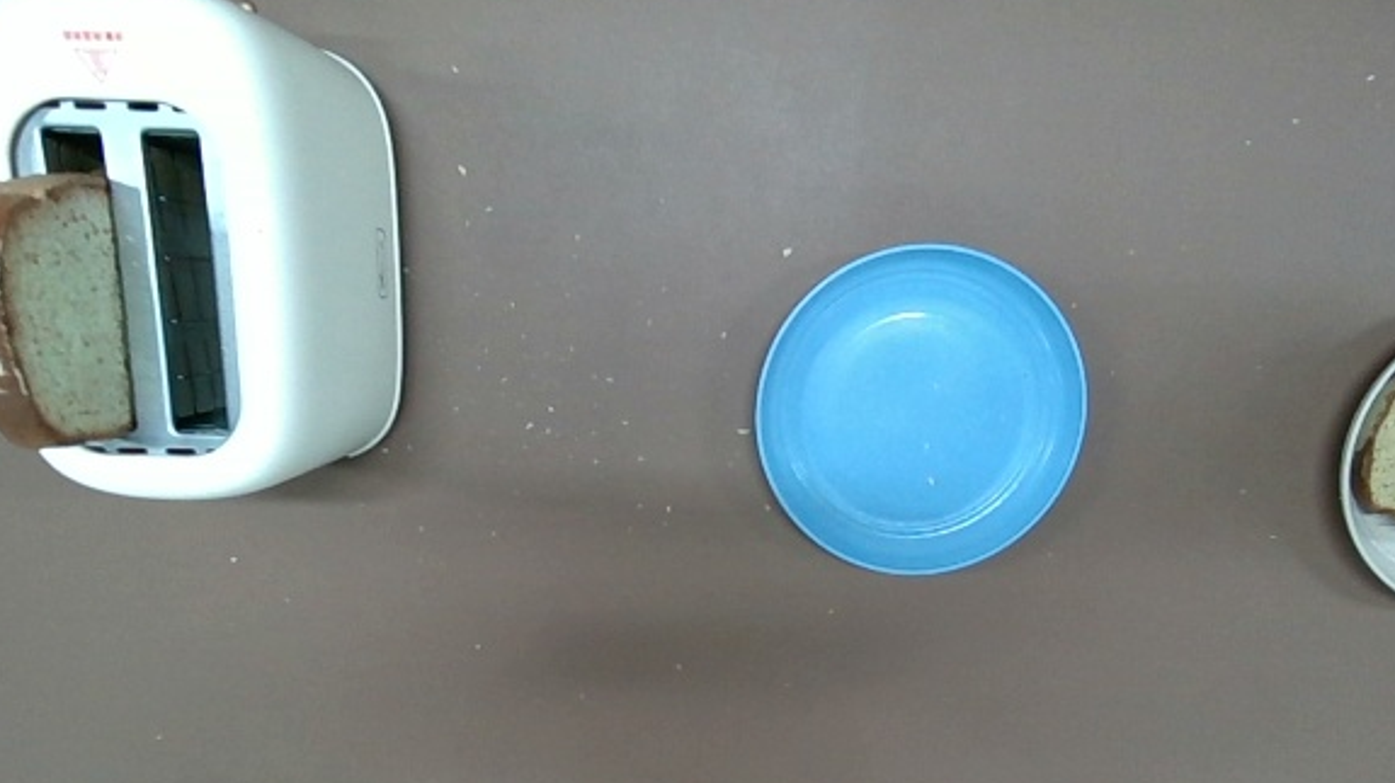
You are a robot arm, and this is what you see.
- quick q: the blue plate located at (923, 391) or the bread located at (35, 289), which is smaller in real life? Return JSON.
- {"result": "bread"}
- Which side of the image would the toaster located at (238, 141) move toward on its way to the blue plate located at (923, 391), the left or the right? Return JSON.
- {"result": "right"}
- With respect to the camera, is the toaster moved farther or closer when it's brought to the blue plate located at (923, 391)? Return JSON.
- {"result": "farther"}
